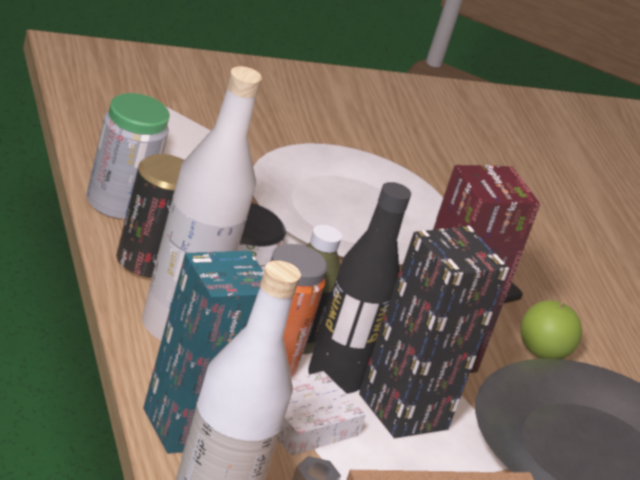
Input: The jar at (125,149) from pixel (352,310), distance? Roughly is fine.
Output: 1ft
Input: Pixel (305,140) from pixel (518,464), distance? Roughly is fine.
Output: 2ft
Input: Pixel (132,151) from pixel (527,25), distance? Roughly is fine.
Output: 5ft
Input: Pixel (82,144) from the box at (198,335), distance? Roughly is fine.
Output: 2ft
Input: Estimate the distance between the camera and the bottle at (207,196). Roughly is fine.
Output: 7ft
